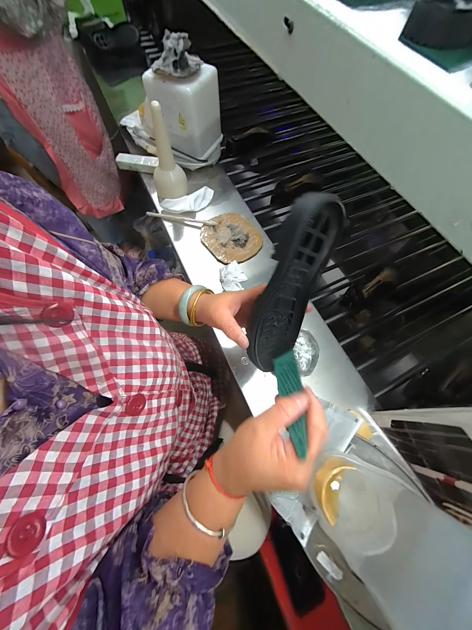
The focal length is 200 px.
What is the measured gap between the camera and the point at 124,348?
243 millimetres

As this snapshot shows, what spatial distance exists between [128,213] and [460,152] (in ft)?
4.682

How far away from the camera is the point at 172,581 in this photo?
180 mm

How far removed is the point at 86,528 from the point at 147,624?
0.091 meters

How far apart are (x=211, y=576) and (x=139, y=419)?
0.157 meters

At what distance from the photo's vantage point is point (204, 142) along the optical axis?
592mm

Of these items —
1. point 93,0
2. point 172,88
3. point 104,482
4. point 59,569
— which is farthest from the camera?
point 93,0

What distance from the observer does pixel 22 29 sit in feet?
1.539

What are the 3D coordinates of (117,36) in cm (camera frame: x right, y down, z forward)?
(-50.5, -118.2, 87.2)

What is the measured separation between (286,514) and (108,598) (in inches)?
9.48

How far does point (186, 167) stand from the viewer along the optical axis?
24.34 inches

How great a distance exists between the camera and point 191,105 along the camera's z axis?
0.527 metres

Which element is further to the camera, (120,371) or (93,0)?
(93,0)

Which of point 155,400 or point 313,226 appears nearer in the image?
point 313,226

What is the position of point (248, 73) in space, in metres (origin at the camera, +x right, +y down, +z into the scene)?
(0.026, -0.509, 0.433)

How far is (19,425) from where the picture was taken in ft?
0.585

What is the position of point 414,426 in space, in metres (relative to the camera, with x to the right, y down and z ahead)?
(0.291, 0.181, 0.334)

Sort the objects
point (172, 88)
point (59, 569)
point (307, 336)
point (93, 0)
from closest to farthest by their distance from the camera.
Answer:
point (59, 569), point (307, 336), point (172, 88), point (93, 0)

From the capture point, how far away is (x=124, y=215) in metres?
1.240

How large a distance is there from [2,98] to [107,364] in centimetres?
91.5

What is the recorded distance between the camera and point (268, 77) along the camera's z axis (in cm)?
39.2

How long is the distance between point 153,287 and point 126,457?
9.27 inches

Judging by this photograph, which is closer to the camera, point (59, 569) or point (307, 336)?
point (59, 569)
